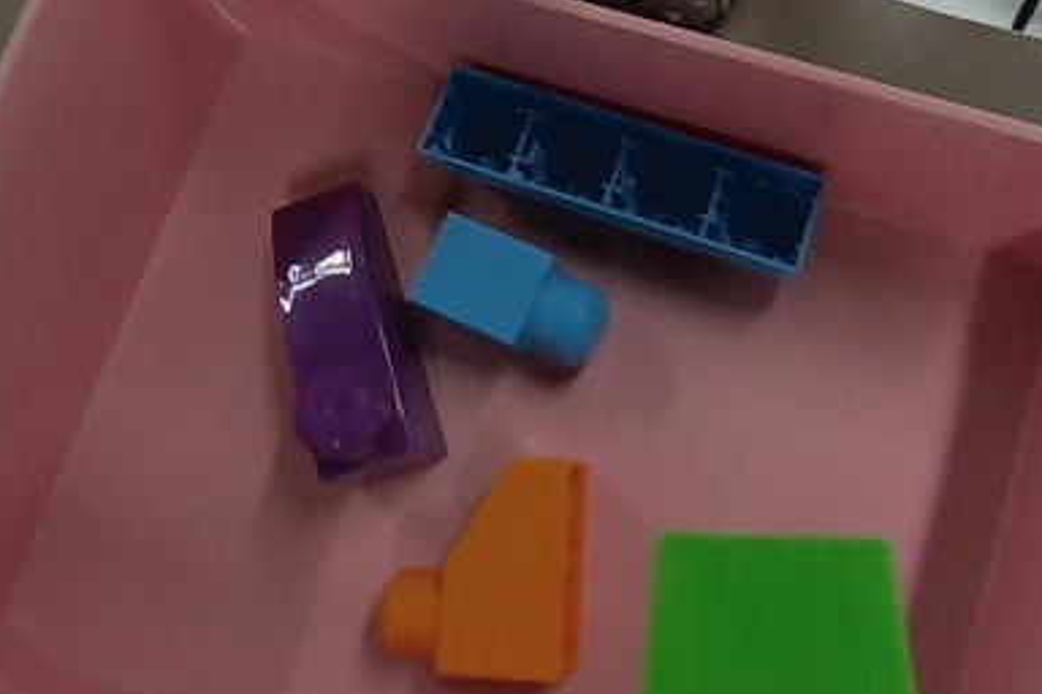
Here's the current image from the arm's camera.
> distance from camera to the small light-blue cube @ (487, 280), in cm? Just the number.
39.5
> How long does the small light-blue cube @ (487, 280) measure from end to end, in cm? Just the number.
5.9
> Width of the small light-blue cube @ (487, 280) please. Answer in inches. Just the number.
1.2
